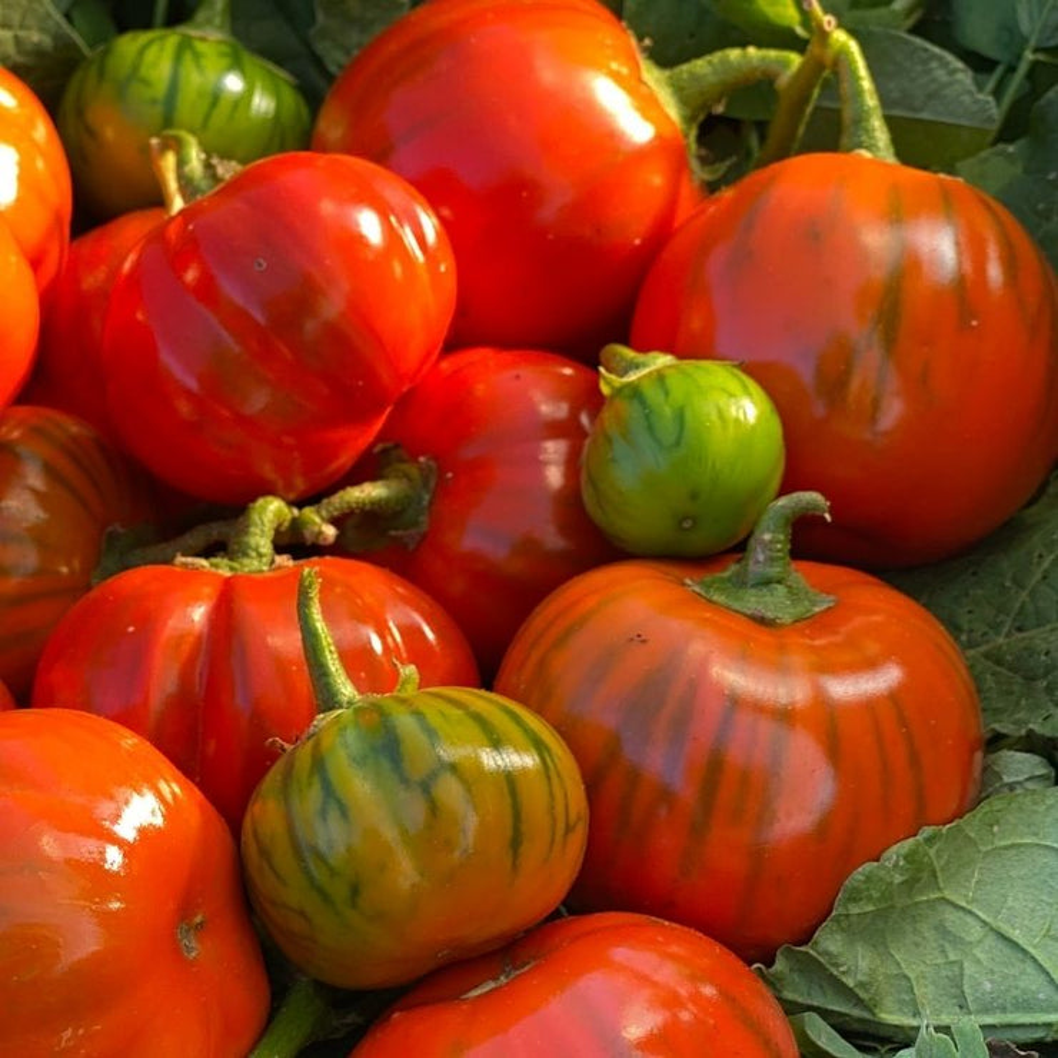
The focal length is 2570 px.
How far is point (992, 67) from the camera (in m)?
0.48
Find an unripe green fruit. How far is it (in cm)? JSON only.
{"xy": [679, 455], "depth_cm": 35.0}
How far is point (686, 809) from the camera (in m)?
0.33
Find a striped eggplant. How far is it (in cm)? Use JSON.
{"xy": [747, 729], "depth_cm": 33.1}
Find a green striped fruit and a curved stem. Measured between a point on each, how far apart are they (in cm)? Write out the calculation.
Green striped fruit: at (411, 828), depth ≈ 29.6 cm
Curved stem: at (769, 569), depth ≈ 35.0 cm
Offset in the image plane ≈ 5.5 cm
Depth offset = 35.0 - 29.6 = 5.4 cm
Straight-line distance = sqrt(offset in the image plane^2 + depth offset^2) = sqrt(5.5^2 + 5.4^2) = 7.7 cm
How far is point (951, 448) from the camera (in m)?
0.38
